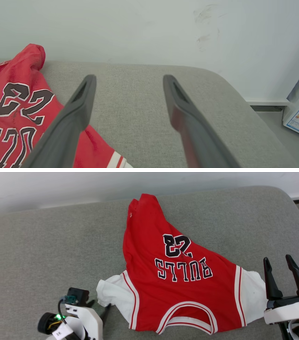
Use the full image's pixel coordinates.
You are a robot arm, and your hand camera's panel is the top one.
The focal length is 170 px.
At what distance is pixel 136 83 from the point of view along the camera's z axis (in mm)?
386

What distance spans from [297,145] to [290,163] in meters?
0.626

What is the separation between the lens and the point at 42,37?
557mm

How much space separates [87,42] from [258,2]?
0.619m

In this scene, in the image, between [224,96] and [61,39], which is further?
[61,39]

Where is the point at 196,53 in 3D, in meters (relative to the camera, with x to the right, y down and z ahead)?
(0.182, -0.123, 0.687)

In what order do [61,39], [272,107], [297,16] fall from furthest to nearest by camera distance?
[272,107] → [297,16] → [61,39]

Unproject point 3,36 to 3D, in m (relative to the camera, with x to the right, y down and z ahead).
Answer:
(-0.530, -0.171, 0.532)

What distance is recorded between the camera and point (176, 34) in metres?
0.628

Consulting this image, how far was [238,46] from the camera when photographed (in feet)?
2.283

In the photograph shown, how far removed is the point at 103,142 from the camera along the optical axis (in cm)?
23.9

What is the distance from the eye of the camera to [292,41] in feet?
2.354

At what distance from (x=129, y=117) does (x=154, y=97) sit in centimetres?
8.1

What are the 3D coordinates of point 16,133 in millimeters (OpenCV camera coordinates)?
(-190, 72, 223)

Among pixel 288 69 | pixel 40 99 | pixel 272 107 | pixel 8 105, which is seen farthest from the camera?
pixel 272 107

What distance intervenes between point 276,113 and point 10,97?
3.576 feet

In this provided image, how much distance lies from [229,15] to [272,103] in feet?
1.816

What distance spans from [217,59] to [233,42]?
8.5 centimetres

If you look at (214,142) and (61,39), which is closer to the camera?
(214,142)

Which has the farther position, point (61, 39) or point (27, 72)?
point (61, 39)

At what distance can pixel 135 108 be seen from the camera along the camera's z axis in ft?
1.048

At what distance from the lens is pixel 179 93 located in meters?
0.094

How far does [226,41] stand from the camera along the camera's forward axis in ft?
2.208
